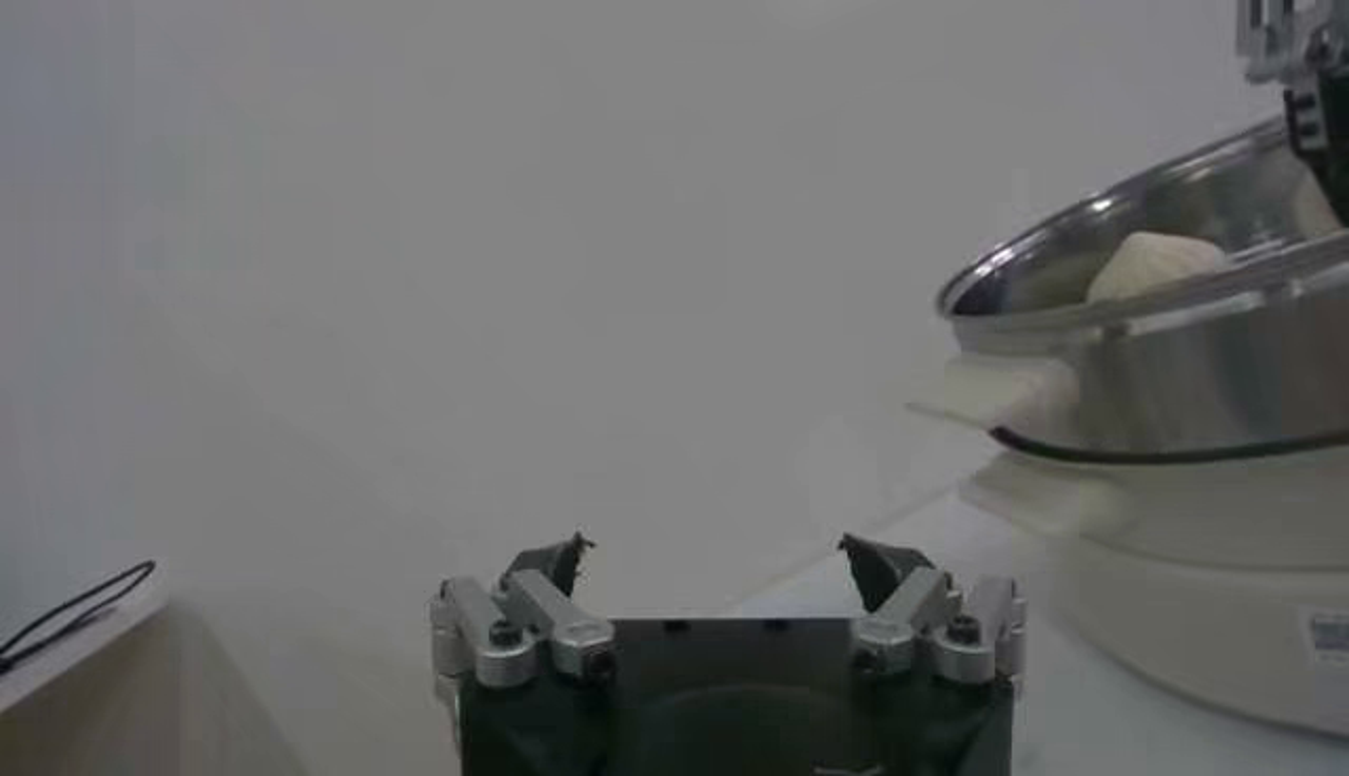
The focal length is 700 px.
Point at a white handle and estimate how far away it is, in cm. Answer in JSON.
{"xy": [1057, 500], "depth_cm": 31.2}
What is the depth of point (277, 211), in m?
0.580
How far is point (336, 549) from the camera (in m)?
0.639
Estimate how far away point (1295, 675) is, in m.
0.277
